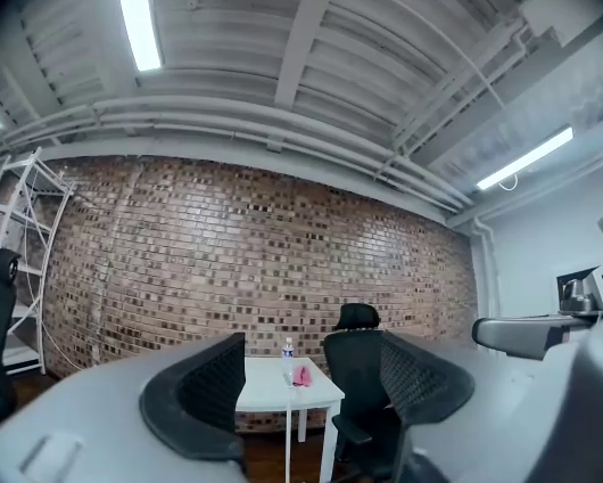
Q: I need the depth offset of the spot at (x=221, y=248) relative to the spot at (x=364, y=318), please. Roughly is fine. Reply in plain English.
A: 0.2 m behind.
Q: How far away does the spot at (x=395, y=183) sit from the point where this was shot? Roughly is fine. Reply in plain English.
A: Somewhere near 1.7 m.
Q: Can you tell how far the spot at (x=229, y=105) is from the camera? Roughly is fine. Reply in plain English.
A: Approximately 1.1 m.
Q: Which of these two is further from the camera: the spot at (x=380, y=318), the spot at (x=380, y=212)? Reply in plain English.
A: The spot at (x=380, y=212) is deeper.
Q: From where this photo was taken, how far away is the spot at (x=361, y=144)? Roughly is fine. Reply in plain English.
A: It's about 1.3 m away.
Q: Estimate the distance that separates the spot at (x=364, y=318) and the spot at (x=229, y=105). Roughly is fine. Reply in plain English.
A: That's roughly 1.8 m.
